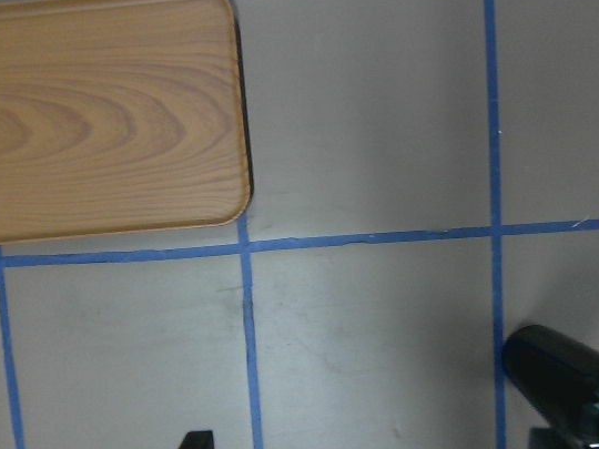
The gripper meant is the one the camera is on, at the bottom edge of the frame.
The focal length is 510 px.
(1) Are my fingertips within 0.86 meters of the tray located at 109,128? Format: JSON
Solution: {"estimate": true}
